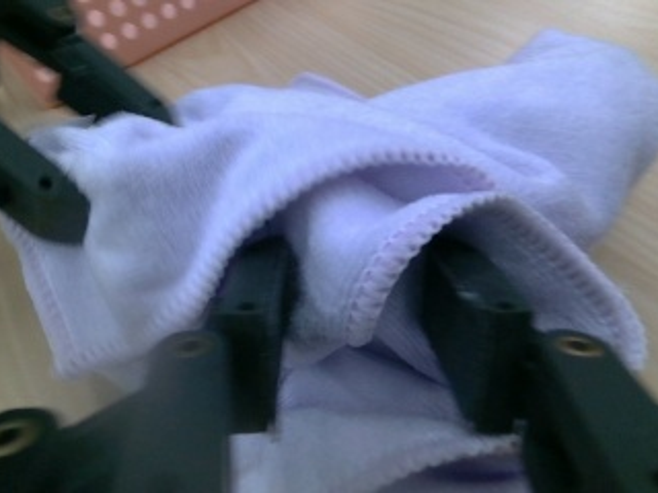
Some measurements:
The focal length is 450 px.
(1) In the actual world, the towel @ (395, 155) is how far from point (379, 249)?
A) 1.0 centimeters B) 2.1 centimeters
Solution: B)
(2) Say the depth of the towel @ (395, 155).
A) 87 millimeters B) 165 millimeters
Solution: A)
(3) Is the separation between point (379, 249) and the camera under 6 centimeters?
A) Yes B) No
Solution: B)
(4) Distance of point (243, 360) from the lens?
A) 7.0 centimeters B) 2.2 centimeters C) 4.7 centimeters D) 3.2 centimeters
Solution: A)
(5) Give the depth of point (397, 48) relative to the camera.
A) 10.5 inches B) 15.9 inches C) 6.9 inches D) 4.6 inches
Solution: A)
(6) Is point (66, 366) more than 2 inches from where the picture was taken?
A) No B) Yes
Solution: B)
